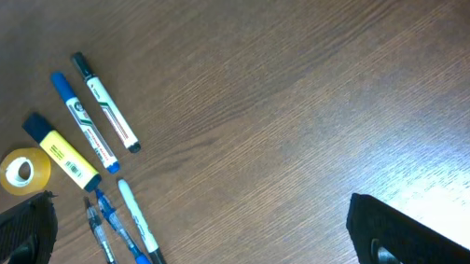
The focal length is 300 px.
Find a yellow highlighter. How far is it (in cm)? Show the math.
Pixel: (80, 170)
Opposite edges: (27, 118), (96, 187)
Span in pixels = √((96 - 27)² + (187 - 118)²) = 98 px
Physical span ≈ 11.7 cm
Depth = focal length × physical span / span in pixels = 300 × 11.7 / 98 = 35.8 cm
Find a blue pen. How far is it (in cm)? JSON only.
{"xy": [107, 211], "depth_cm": 34.8}
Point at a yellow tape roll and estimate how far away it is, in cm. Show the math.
Pixel: (31, 156)
Opposite edges: (25, 148), (25, 193)
Span in pixels = 193 - 148 = 45 px
Physical span ≈ 5.3 cm
Depth = focal length × physical span / span in pixels = 300 × 5.3 / 45 = 35.3 cm
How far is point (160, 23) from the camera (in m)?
0.365
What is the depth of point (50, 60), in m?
0.382
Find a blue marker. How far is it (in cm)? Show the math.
Pixel: (99, 145)
Opposite edges: (53, 73), (116, 171)
Span in pixels = √((116 - 53)² + (171 - 73)²) = 117 px
Physical span ≈ 14.2 cm
Depth = focal length × physical span / span in pixels = 300 × 14.2 / 117 = 36.4 cm
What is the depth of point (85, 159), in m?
0.353
